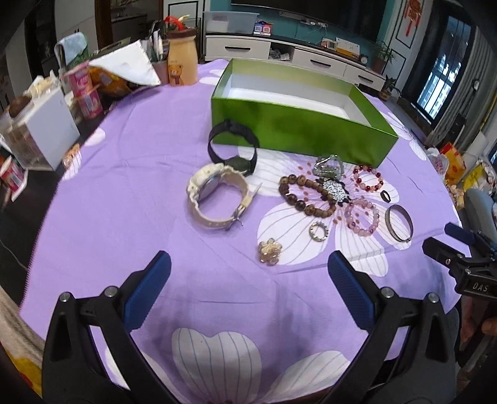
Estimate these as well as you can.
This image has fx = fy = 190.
Is it false that the bottle seen at (182, 58) is closer to the camera than the white watch seen at (206, 180)?
Yes
If objects were handed over in order from the top of the image to the bottom, which of the white watch seen at (206, 180) or the bottle seen at (182, 58) would be handed over last?
The white watch
